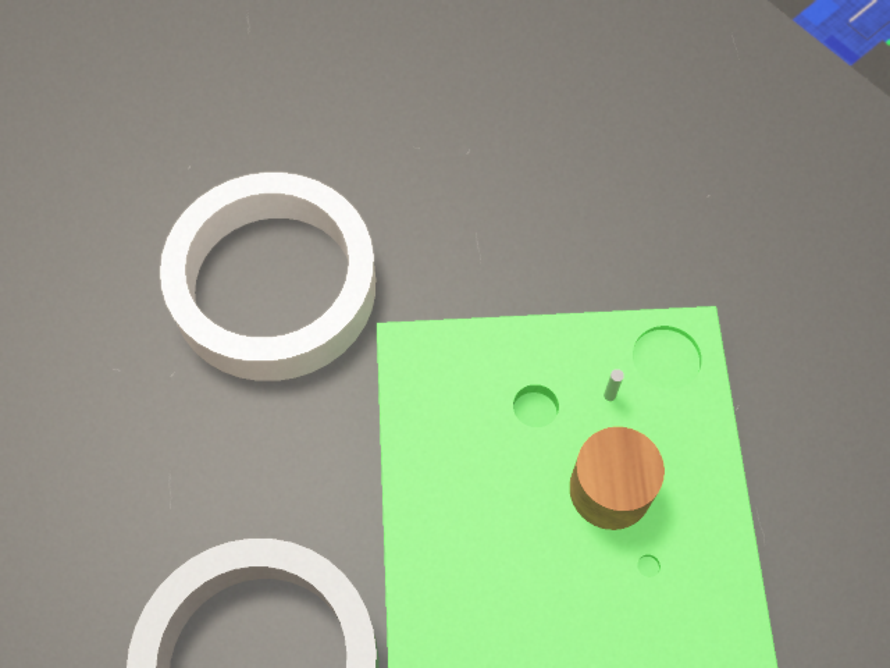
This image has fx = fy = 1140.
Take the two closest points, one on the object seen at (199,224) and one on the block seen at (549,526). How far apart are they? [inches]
0.4 inches
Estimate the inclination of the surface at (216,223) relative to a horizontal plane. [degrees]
90°
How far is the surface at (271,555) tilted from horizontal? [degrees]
0°
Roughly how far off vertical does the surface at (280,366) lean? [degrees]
0°
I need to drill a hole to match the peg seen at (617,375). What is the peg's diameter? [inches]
0.2 inches
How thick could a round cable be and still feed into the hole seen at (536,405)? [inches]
0.8 inches
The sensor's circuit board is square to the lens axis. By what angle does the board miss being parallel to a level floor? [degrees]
24°
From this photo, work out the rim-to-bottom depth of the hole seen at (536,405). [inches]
0.4 inches
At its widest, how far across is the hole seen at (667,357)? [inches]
1.2 inches
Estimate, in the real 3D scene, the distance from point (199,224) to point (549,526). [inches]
8.5 inches
